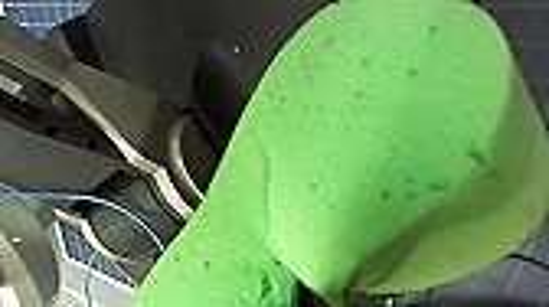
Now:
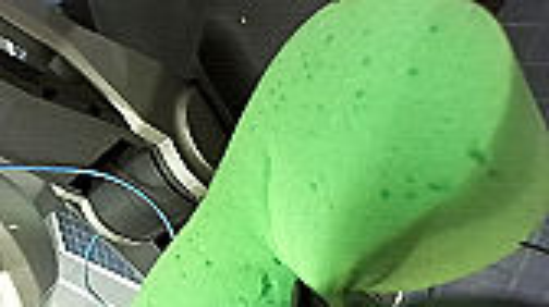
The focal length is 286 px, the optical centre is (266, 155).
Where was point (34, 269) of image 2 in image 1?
[36, 281]
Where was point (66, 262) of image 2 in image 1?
[69, 269]
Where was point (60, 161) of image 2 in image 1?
[61, 187]
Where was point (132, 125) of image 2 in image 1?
[128, 158]
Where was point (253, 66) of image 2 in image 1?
[245, 94]
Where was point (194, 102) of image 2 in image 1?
[187, 132]
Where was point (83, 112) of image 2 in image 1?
[82, 148]
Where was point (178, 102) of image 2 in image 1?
[171, 132]
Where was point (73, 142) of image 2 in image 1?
[73, 170]
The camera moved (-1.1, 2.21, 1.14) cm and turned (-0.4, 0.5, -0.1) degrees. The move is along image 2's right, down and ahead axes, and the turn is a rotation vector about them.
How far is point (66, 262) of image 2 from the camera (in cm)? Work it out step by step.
Same point in image 1: (69, 269)
Lens distortion: small
Without the rotation = (69, 269) rotated by (0.4, -0.5, 0.1) degrees = (66, 267)
Disparity in y = 267 - 262 = 5 px, too small to triangulate
Estimated depth: about 110.5 cm
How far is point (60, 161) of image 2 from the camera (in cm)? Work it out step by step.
Same point in image 1: (61, 187)
Lens distortion: small
Without the rotation = (61, 187) rotated by (0.4, -0.5, 0.1) degrees = (57, 185)
Disparity in y = 185 - 161 = 24 px
Pixels from centre = 185 - 155 = 30 px
Depth = (focal length * move down - pixels from centre * move ahead) / disparity = (286 * 2.21 - 30 * 1.14) / 24 = (632.06 - 34.2) / 24 = 597.86 / 24 = 24.9 cm
